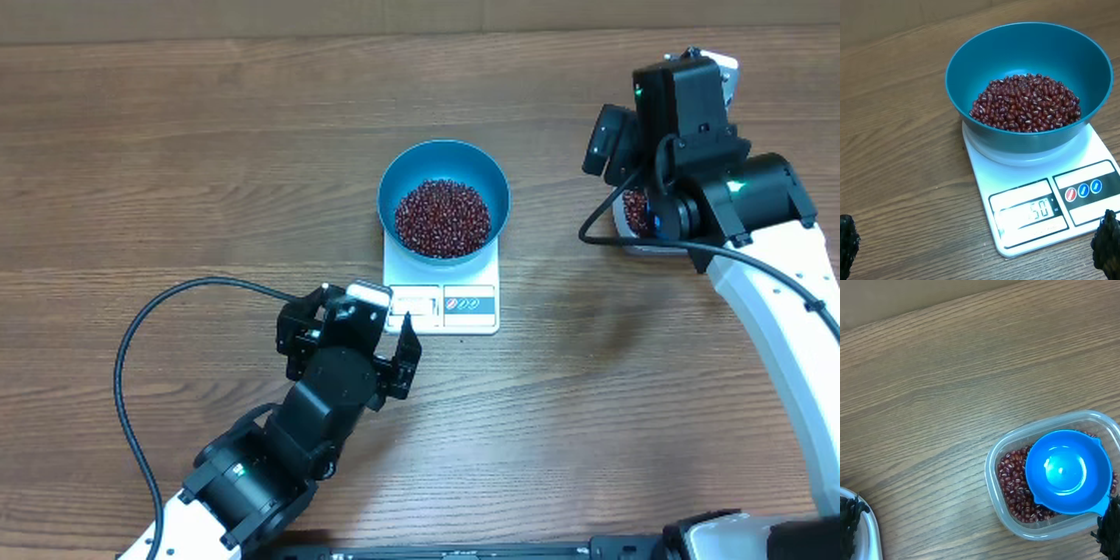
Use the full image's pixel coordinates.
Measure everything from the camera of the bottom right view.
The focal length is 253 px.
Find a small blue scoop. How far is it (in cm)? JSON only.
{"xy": [1067, 470], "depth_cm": 29.0}
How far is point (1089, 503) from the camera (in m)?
0.257
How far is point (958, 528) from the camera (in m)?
0.322
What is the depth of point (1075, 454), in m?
0.294
